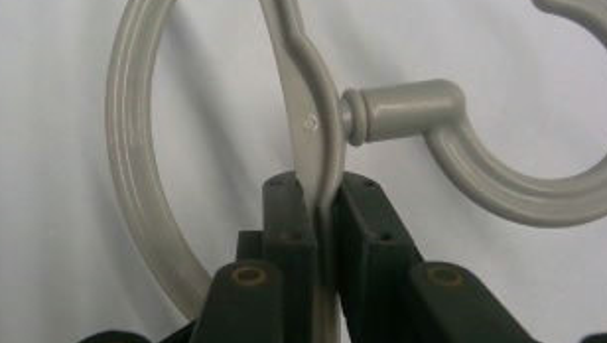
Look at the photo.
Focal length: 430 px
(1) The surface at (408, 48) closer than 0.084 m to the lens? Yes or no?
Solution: no
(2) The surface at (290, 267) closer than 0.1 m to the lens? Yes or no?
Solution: yes
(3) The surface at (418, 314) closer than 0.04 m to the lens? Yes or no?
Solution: no
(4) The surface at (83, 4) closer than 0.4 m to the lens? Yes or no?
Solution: yes
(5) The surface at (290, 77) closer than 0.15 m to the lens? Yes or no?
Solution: yes
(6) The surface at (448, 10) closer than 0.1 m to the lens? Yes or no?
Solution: no
